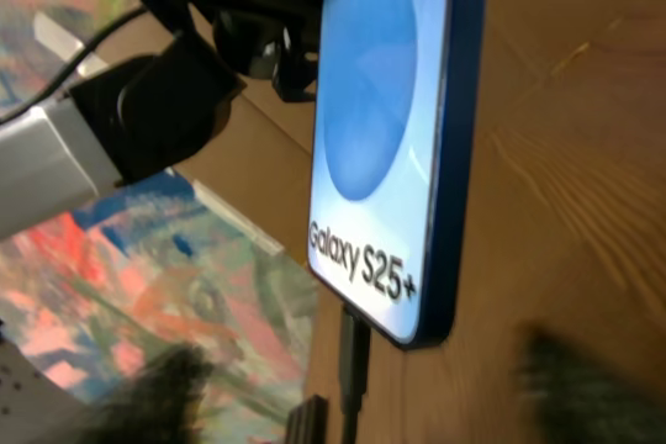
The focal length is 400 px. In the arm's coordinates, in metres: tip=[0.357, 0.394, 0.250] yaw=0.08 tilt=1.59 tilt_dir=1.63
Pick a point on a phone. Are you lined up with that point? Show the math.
Phone: pixel (370, 122)
Spot straight below the gripper: below the picture
Gap right in the picture ≈ 0.041 m
Gap up in the picture ≈ 0.021 m
Picture right, in the arm's axes = (cos(yaw), sin(yaw)) = (cos(0.08), sin(0.08)) = (0.997, 0.080)
Picture up, in the arm's axes = (-sin(yaw), cos(yaw)) = (-0.080, 0.997)
Move = gap right * picture right + gap up * picture up = 0.041 * (0.997, 0.080) + 0.021 * (-0.080, 0.997) = (0.039, 0.024) m
Target = tip + move = (0.357, 0.394) + (0.039, 0.024) = (0.396, 0.418) m
Distance to move = sqrt(0.039^2 + 0.024^2) = 0.046 m
Lined up (within 0.02 m)? 0.046 >= 0.02, so no
